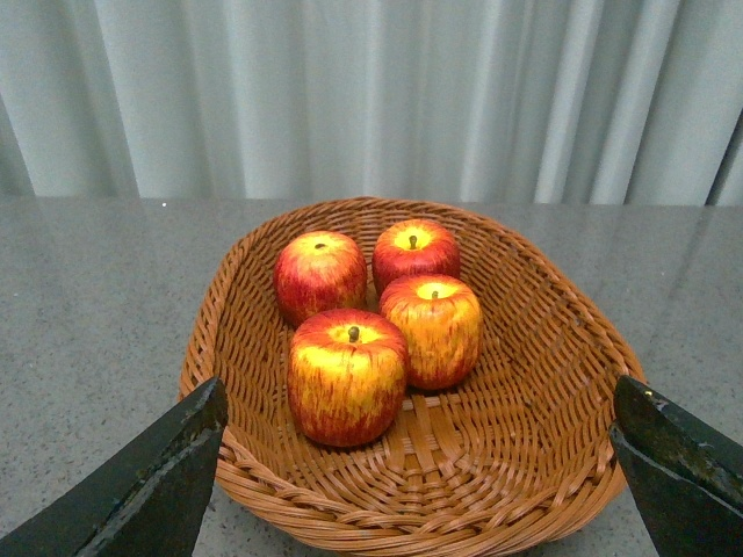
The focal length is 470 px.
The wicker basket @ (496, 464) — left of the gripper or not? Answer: no
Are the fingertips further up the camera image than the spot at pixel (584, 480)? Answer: yes
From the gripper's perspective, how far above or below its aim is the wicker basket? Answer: 5.4 inches down
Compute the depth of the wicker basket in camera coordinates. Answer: ~9.7 inches
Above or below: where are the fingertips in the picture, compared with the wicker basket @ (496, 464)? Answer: above
